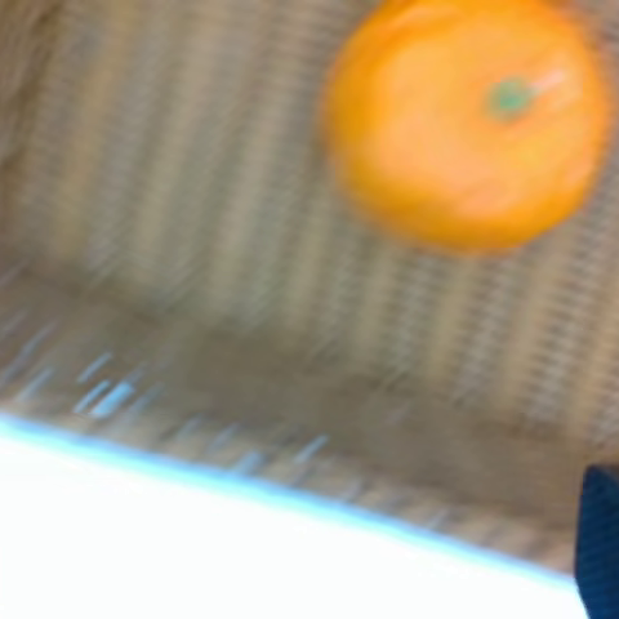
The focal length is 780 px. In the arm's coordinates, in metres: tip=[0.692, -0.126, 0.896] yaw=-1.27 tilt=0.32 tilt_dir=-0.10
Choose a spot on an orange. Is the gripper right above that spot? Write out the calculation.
Orange: at (464, 123)
Going straight down, the gripper lands at: (207, 385)
Error right in the image ~ 0.066 m
Error up in the image ~ 0.071 m
Image right, in the arm's axes = (cos(yaw), sin(yaw)) = (cos(-1.27), sin(-1.27)) = (0.296, -0.955)
Image up, in the arm's axes = (-sin(yaw), cos(yaw)) = (0.955, 0.296)
Move = error right * image right + error up * image up = 0.066 * (0.296, -0.955) + 0.071 * (0.955, 0.296) = (0.087, -0.042) m
Target = tip + move = (0.692, -0.126) + (0.087, -0.042) = (0.779, -0.168) m
Distance to move = sqrt(0.087**2 + (-0.042)**2) = 0.097 m
Lined up (within 0.02 m)? 0.097 >= 0.02, so no
